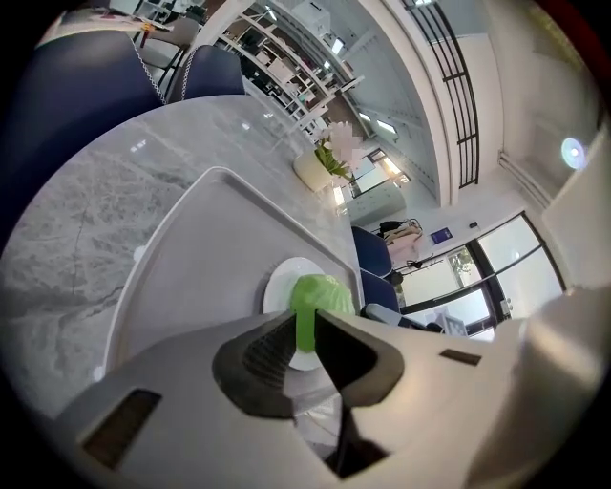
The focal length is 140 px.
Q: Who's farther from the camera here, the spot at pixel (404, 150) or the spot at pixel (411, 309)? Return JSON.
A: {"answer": "spot at pixel (404, 150)"}
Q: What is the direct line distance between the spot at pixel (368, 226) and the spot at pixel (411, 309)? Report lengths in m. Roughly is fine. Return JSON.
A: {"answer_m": 2.5}
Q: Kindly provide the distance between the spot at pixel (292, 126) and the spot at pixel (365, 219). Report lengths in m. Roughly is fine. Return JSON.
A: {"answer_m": 3.9}
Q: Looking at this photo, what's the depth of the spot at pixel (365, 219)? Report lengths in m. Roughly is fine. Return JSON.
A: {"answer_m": 4.0}
